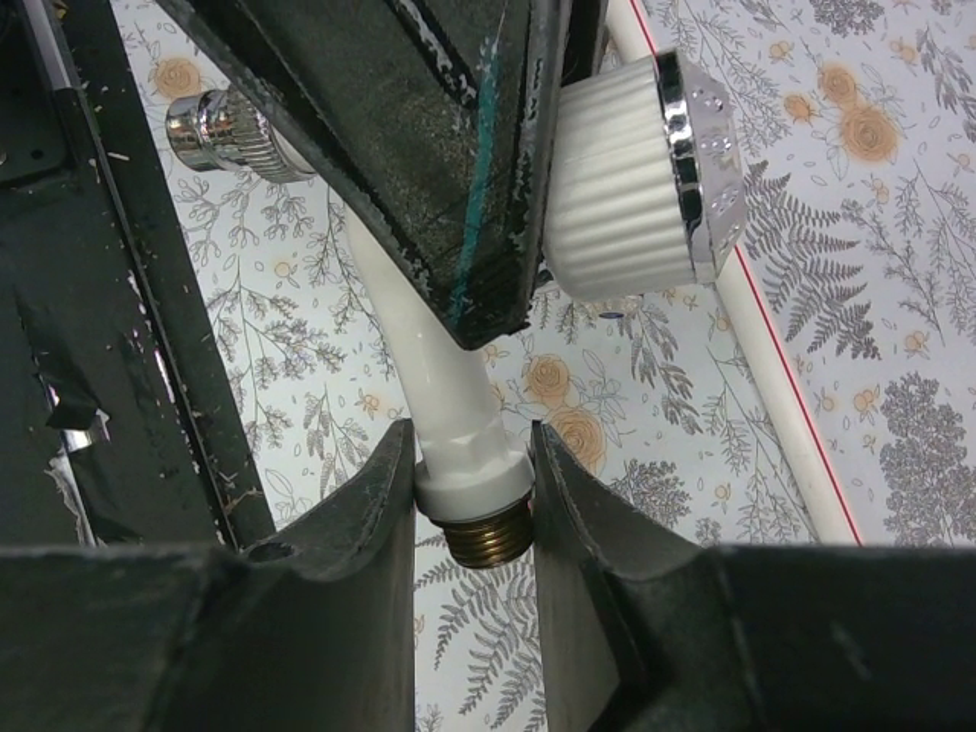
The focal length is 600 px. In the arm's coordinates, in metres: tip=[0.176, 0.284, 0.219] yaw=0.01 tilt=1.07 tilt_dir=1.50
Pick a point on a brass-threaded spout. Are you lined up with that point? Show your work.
Brass-threaded spout: pixel (496, 540)
Spot straight below the gripper: (477, 438)
Gap right in the image ≈ 0.001 m
Gap up in the image ≈ -0.022 m
Image right, in the arm's axes = (cos(yaw), sin(yaw)) = (cos(0.01), sin(0.01)) = (1.000, 0.010)
Image up, in the arm's axes = (-sin(yaw), cos(yaw)) = (-0.010, 1.000)
Move = gap right · image right + gap up · image up = 0.001 · (1.000, 0.010) + (-0.022) · (-0.010, 1.000) = (0.001, -0.022) m
Target = tip + move = (0.176, 0.284) + (0.001, -0.022) = (0.177, 0.262) m
Length of the move = √(0.001² + (-0.022)²) = 0.022 m
Lined up (within 0.02 m)? 0.022 ≥ 0.02, so no
